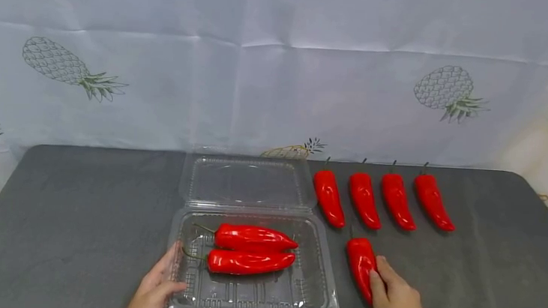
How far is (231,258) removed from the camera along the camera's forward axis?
501 millimetres

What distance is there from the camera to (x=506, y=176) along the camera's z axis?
789 millimetres

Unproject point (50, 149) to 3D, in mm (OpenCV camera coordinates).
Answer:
(-438, -11, 624)

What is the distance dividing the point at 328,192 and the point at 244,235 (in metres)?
0.18

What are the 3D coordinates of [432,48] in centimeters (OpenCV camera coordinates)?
(23.2, -17.3, 55.2)

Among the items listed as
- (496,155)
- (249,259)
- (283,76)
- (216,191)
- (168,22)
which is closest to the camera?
(168,22)

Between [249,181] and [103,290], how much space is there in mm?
329

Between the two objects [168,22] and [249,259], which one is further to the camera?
[249,259]

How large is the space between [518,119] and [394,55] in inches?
11.71

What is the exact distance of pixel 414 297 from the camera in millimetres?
469

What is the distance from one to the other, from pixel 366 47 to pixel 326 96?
11.0 centimetres

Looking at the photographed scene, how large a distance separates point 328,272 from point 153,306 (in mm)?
235

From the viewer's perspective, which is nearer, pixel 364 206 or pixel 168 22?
pixel 168 22

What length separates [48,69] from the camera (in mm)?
492

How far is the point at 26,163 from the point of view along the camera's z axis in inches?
23.15

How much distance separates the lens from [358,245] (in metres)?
0.56

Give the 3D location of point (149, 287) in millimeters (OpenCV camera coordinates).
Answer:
(-155, 186, 413)

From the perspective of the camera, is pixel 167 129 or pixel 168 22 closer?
pixel 168 22

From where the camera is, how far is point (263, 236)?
0.52 m

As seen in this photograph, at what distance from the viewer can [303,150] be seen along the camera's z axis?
0.70 meters

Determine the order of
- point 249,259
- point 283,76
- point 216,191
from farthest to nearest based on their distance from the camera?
point 216,191 → point 283,76 → point 249,259

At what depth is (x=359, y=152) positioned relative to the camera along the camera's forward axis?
2.347ft

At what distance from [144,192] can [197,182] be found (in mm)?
98
